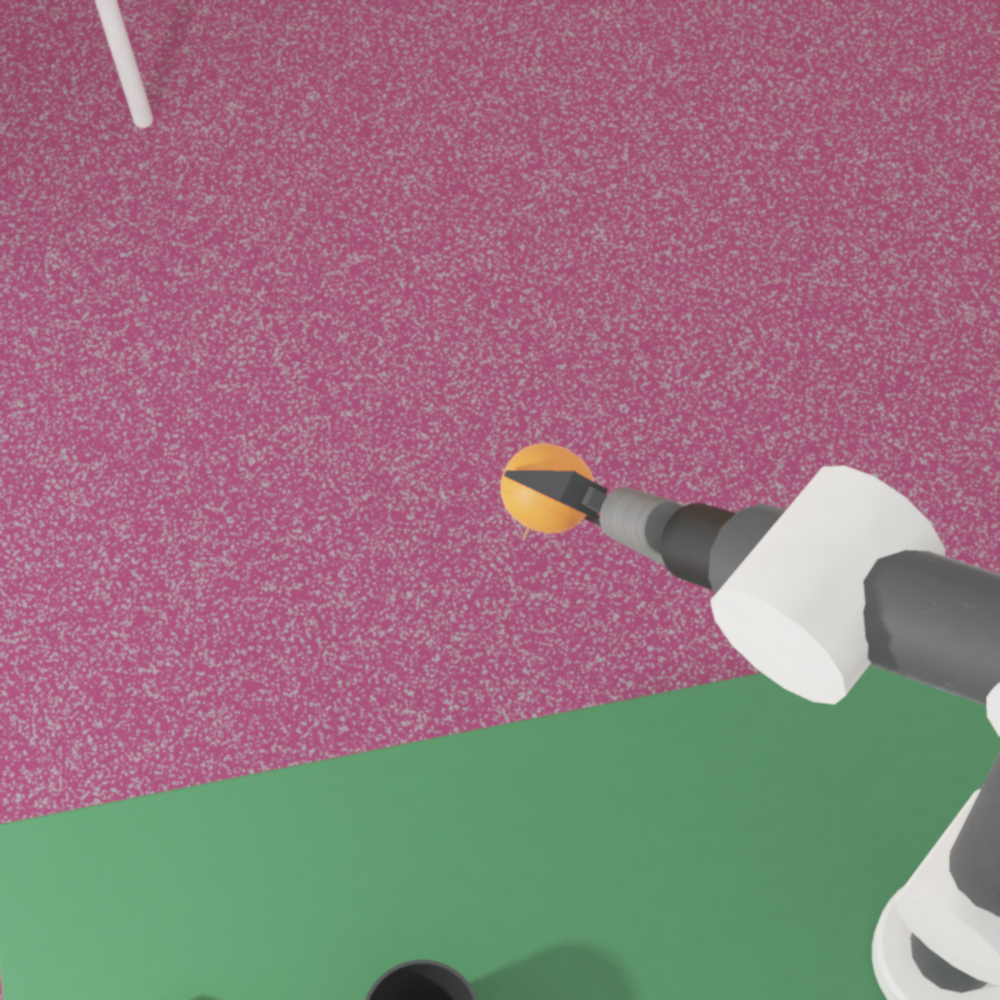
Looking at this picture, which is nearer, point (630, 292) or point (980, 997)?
point (980, 997)

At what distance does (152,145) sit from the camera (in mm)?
3016

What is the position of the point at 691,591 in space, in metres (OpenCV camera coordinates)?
(0.248, 0.119, 2.638)

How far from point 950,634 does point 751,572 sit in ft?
0.38

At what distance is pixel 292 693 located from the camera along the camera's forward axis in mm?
2597

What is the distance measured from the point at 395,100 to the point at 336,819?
1.60 m

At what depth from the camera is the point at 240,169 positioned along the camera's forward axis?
117.66 inches

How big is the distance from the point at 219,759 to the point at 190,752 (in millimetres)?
39

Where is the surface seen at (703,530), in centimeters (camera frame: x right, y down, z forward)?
(12.5, 1.9, 125.0)

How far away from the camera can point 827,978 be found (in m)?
1.61

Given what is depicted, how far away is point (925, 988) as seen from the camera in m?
1.56

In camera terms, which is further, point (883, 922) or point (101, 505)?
point (101, 505)

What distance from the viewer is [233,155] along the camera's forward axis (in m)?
3.00

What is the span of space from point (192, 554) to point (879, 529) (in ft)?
5.50

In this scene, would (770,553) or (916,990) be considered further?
(916,990)

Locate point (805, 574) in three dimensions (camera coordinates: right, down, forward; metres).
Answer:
(0.170, 0.041, 1.130)

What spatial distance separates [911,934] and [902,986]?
4.0 cm

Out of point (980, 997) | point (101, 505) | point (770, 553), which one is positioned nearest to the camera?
point (770, 553)

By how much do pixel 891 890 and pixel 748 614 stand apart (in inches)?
22.56

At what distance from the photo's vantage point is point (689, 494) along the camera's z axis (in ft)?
8.87

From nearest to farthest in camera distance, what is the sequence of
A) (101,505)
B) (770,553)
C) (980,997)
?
(770,553), (980,997), (101,505)

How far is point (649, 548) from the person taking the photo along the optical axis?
128.5 cm

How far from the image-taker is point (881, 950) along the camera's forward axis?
1581mm
